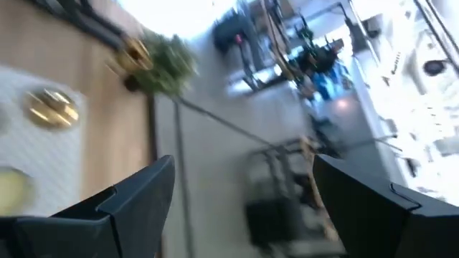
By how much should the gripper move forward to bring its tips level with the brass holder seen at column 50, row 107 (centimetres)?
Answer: 23.3
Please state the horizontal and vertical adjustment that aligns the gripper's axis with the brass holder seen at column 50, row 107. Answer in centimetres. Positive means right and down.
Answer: -27.2, 3.1
